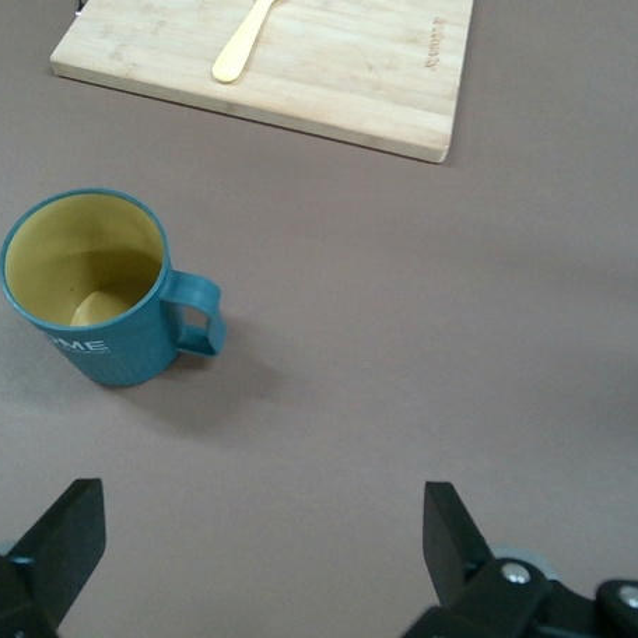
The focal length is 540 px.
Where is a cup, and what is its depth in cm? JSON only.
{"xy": [87, 273], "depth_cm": 34.2}
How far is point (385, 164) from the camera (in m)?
0.429
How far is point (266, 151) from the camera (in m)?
0.428
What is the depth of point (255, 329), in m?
0.361
